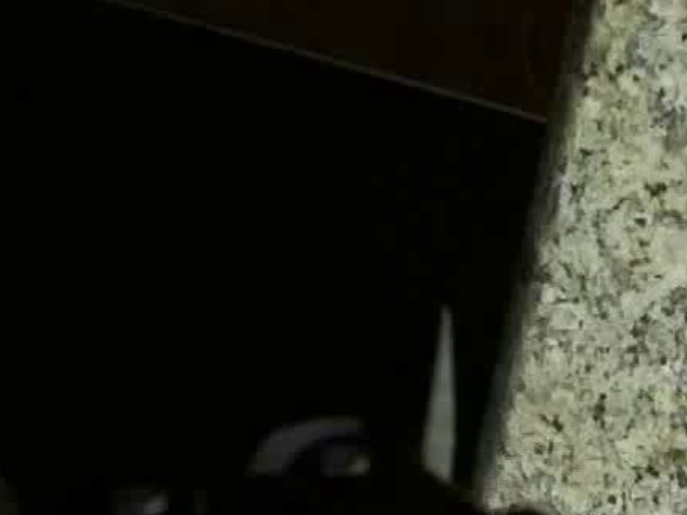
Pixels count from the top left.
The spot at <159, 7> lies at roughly 144.3 centimeters from the camera.
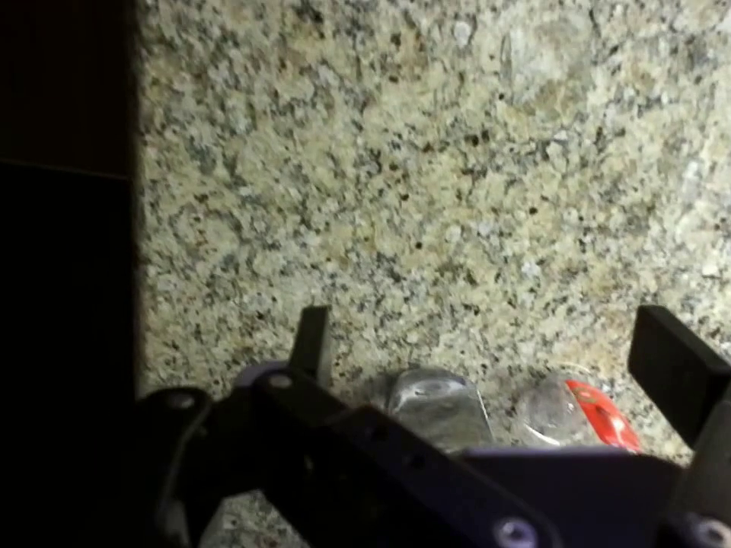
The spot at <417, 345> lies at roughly 38.7 centimeters from the camera.
